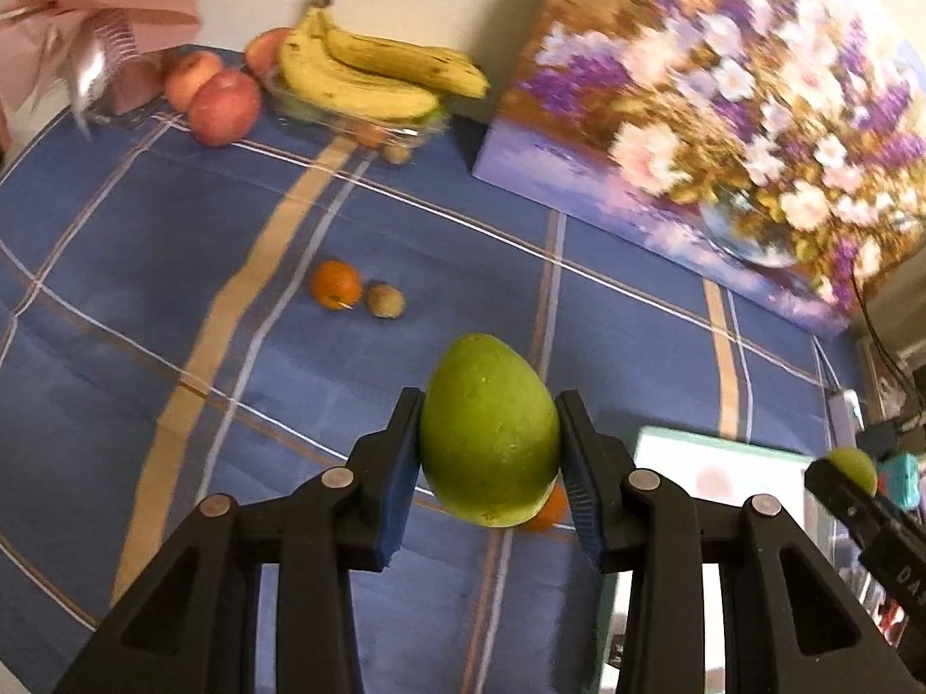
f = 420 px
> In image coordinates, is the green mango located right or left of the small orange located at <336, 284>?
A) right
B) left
A) right
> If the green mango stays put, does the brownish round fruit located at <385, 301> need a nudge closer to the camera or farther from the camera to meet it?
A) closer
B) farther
A) closer
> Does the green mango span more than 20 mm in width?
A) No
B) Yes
B) Yes
